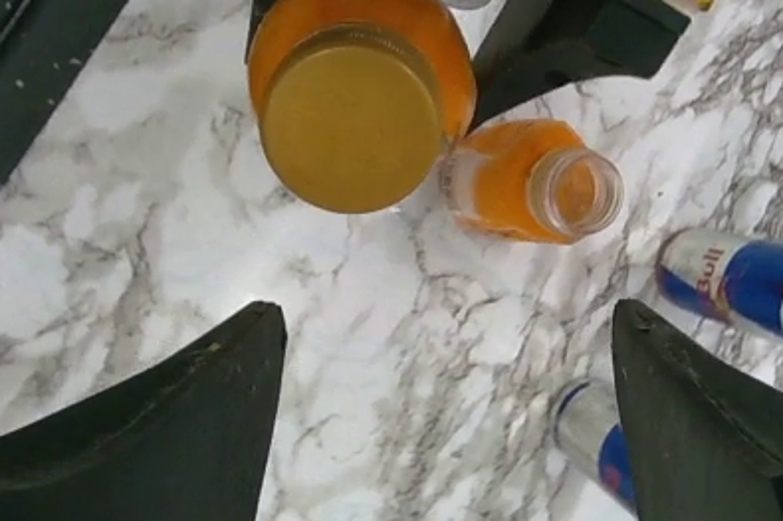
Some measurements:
the cap @ (349, 109) grip opening: 1.5 inches
Distance (the cap @ (349, 109), the bottle @ (518, 179)): 7.5 inches
